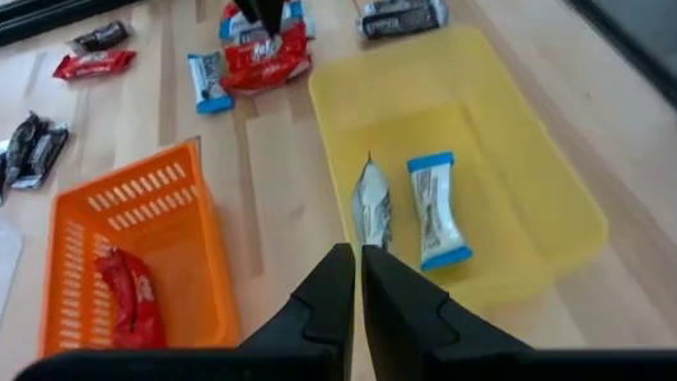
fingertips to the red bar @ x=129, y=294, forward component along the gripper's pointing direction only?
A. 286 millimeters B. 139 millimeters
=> B
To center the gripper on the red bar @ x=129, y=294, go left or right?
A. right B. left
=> B
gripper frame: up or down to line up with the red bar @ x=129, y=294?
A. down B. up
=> A
